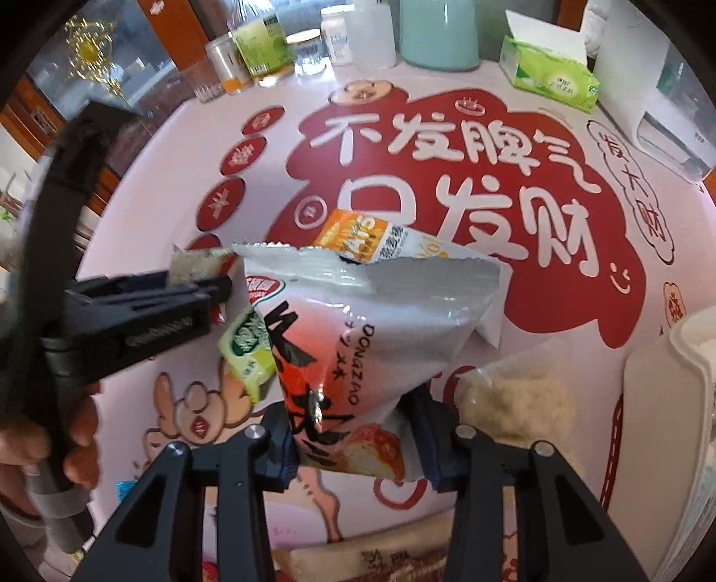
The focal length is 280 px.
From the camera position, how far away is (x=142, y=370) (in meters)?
0.176

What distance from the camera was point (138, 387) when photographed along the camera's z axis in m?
0.172

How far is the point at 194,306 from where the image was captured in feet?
0.341

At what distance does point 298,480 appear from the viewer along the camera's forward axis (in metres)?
0.136

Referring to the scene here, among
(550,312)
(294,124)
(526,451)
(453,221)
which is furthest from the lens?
(294,124)

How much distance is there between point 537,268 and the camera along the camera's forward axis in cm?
15.4

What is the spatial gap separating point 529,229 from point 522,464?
162mm

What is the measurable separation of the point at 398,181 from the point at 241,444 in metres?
0.195

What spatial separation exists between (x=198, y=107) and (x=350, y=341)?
0.525 metres

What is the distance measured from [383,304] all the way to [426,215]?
13.0cm

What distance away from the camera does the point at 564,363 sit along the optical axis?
133 millimetres

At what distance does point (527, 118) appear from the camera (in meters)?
0.203

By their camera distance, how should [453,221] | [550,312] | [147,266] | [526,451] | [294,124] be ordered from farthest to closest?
[294,124], [147,266], [453,221], [550,312], [526,451]

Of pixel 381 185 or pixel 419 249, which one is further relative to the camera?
pixel 381 185

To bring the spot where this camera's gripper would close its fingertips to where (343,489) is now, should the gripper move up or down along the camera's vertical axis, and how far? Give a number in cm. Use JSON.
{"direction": "down", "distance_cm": 6.7}

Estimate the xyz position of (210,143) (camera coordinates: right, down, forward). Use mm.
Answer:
(-187, -207, 261)

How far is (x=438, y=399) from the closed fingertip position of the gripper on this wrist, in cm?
4.7

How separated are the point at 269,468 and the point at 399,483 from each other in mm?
95

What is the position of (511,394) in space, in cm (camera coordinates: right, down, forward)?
(7.0, 3.9, 10.7)

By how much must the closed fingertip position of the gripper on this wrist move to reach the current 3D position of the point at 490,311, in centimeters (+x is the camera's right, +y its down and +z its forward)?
(7.3, -3.5, 1.3)

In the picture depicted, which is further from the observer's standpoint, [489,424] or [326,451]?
[489,424]

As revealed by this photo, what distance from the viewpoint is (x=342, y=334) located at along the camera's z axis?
70mm

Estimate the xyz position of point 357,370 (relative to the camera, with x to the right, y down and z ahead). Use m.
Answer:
(0.000, 0.017, 0.071)

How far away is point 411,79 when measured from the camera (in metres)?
0.247

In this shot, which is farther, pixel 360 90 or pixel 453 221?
pixel 360 90

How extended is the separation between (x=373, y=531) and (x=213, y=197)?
298 millimetres

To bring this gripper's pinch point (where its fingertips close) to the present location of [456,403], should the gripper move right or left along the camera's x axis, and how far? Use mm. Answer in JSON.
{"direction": "right", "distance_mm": 53}
